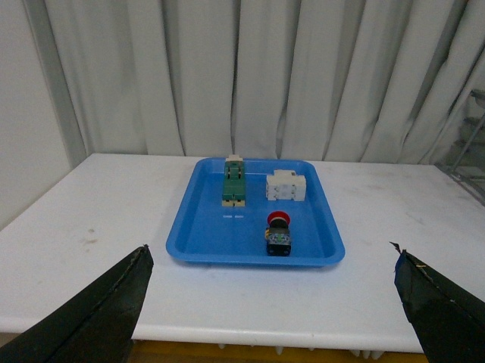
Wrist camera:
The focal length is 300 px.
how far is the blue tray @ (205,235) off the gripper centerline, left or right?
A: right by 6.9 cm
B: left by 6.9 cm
B
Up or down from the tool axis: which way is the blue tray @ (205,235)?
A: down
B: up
A
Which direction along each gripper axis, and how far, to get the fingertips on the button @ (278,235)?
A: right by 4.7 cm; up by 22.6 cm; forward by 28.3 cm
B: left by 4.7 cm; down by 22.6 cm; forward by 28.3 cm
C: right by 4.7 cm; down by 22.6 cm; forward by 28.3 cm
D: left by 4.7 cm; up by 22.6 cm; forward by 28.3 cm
C
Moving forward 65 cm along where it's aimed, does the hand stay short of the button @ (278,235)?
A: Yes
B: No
B
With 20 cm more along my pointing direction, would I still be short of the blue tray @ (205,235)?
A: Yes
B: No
A
